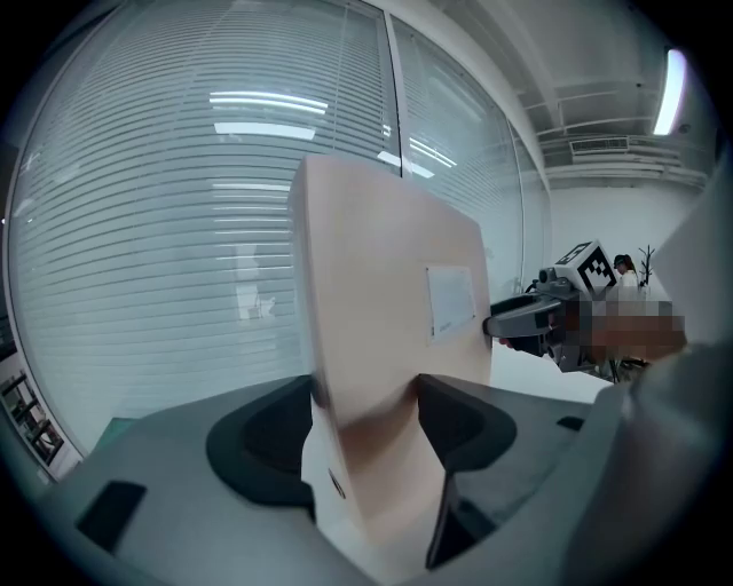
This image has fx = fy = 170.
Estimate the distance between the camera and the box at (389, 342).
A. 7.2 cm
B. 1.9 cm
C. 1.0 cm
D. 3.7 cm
A
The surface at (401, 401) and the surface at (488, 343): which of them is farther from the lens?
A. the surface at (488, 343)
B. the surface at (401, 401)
A
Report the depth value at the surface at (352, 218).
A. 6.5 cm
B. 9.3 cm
A
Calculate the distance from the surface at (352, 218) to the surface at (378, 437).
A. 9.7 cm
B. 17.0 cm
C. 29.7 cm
A
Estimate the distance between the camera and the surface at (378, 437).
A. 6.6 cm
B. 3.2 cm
A
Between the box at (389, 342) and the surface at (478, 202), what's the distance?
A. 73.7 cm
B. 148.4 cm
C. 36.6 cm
A
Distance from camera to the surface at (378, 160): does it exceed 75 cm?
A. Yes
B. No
B
